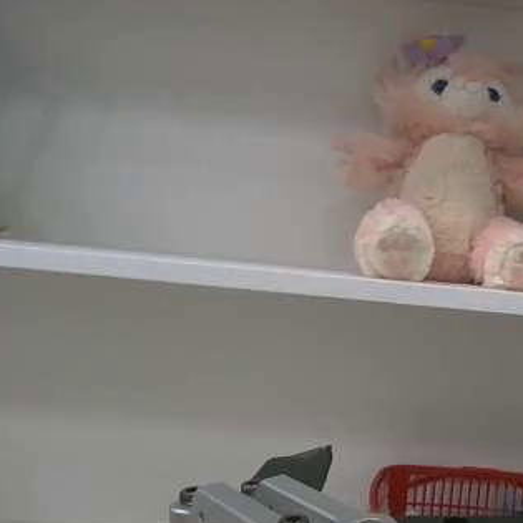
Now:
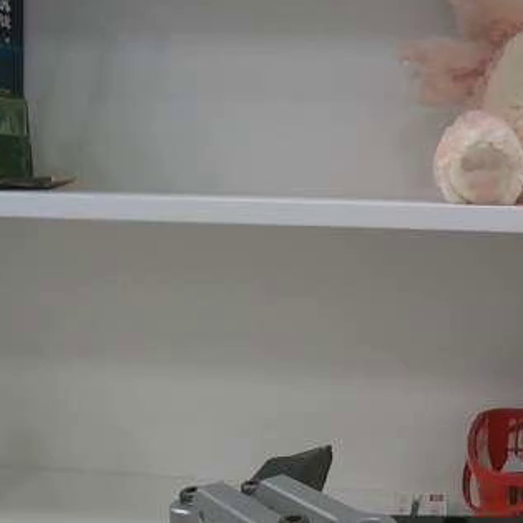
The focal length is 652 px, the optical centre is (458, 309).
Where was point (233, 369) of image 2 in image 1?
[145, 419]
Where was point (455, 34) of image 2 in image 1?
[380, 129]
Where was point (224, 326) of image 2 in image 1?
[141, 377]
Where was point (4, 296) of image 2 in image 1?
out of view
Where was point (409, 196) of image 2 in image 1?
[329, 266]
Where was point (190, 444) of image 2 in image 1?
[93, 493]
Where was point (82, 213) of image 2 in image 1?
[24, 263]
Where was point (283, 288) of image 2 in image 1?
[203, 343]
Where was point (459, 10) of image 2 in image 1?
[384, 111]
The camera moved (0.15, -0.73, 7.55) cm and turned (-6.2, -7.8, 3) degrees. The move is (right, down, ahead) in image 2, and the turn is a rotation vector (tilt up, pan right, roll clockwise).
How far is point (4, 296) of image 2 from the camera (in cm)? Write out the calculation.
Same point in image 1: out of view, so can't triangulate
Depth ≈ 76.5 cm
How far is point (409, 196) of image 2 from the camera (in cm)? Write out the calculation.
Same point in image 1: (329, 266)
Lens distortion: small
With the camera's turn undone = (329, 266) rotated by (6.2, 7.8, -3) degrees = (414, 200)
Parallax in x = 414 - 409 = 5 px, too small to triangulate
Depth ≈ 70.2 cm
